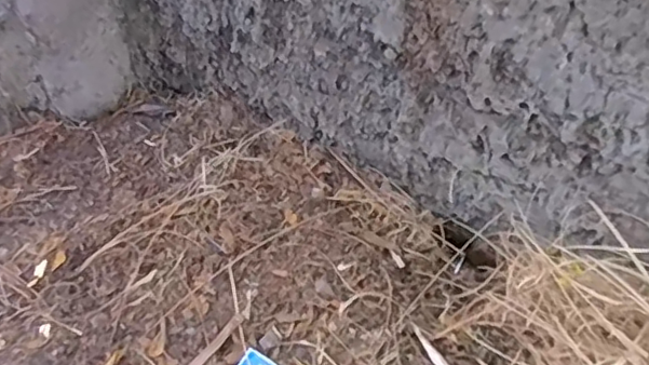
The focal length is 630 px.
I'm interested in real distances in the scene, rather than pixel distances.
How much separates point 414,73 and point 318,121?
0.797 ft

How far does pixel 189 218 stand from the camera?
1.091m

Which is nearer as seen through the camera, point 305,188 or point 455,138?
point 455,138

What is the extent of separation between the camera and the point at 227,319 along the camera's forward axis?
0.987 meters

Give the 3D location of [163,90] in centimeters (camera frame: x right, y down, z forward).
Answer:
(-34.5, -19.9, 132.8)

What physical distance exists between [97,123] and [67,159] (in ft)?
0.307

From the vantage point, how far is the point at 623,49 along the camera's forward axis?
2.655ft

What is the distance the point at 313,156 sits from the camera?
1.183m

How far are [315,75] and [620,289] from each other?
22.66 inches

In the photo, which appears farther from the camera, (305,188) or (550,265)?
(305,188)

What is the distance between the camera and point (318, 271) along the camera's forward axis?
40.56 inches

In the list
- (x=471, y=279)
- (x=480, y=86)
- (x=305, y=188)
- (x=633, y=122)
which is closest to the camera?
(x=633, y=122)

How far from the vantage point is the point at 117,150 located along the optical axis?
3.884ft

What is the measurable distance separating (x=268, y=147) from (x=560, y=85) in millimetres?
536

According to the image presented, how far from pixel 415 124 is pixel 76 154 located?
64.1cm

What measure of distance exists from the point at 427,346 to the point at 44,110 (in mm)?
856

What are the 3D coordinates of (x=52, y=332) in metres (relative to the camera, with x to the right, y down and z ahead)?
(-0.429, 0.233, 0.997)

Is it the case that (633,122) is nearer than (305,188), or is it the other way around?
(633,122)

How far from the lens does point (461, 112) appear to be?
3.218 feet

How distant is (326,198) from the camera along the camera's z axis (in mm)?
1133

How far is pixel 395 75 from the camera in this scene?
39.88 inches

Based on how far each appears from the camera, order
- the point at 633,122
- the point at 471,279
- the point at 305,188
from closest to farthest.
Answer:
the point at 633,122 < the point at 471,279 < the point at 305,188

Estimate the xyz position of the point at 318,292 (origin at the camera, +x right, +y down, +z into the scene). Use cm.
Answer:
(-1.1, 16.9, 100.3)
